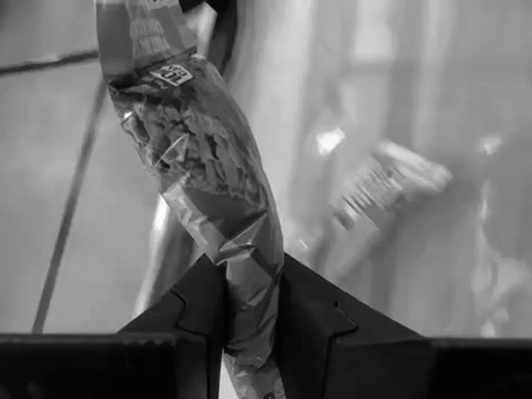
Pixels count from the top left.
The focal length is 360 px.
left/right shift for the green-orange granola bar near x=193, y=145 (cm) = left: 1.5
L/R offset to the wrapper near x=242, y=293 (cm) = left: 0.4
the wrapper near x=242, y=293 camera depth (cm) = 8.2
